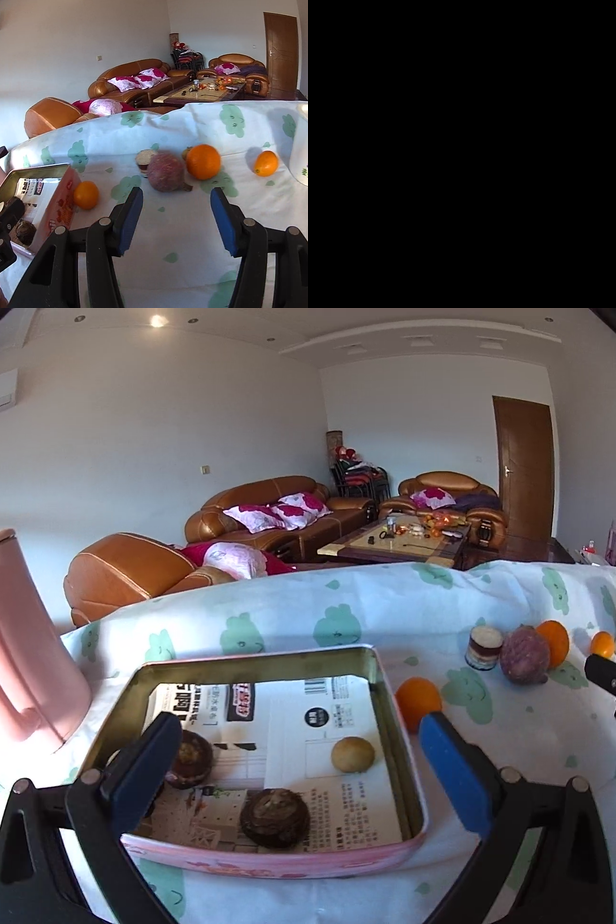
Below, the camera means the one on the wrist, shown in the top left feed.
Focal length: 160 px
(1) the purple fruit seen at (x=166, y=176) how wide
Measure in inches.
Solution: 1.7 inches
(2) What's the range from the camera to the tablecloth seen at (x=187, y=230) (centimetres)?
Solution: 15.5 centimetres
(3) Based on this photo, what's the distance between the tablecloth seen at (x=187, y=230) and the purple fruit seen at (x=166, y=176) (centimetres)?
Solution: 6.5 centimetres
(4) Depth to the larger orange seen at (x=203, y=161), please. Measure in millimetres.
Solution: 197 millimetres
